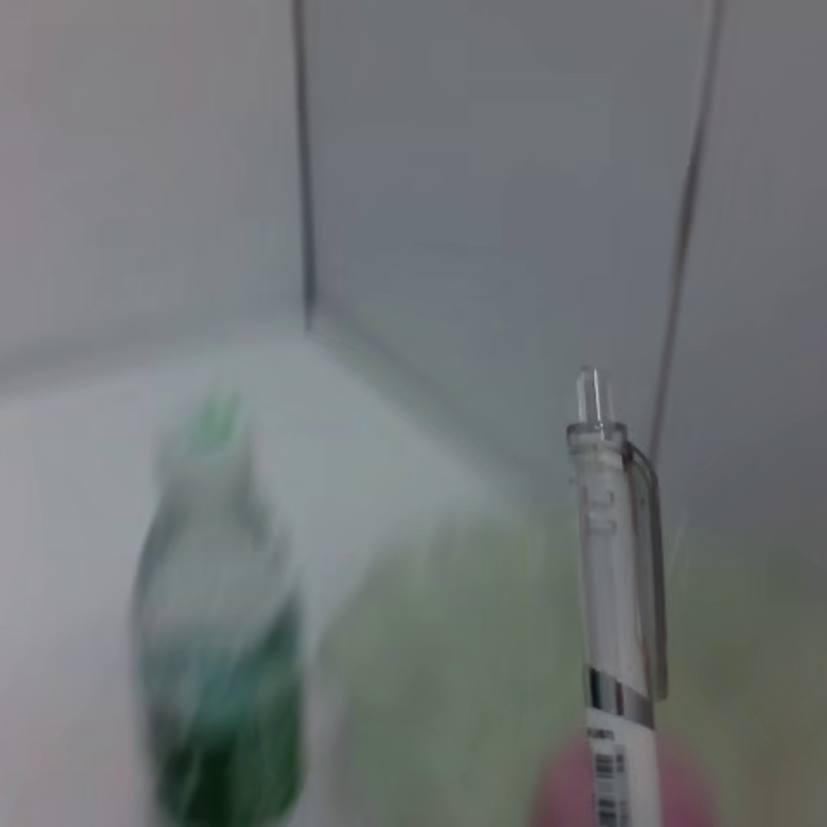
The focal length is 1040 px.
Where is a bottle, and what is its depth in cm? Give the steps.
Pixel: (214, 602)
Edge pixels: (133, 615), (298, 610)
Apparent span = sqrt((298 - 133)^2 + (615 - 610)^2) = 165 px
Physical span: about 5.7 cm
Distance = focal length * physical span / apparent span = 1040 * 5.7 / 165 = 35.9 cm
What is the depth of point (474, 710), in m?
0.472
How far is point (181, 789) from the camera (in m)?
0.371
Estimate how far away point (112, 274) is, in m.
0.780
